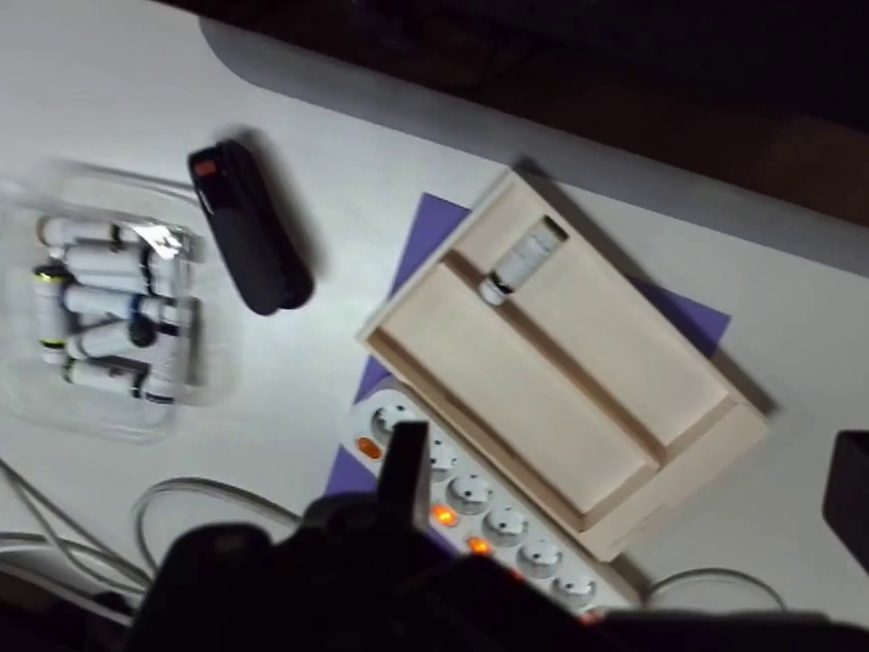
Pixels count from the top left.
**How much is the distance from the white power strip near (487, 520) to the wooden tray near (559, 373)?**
0.15 metres

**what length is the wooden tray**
0.29 metres

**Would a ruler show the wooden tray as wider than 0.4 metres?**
Nope

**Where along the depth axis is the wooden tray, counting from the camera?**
0.60 metres

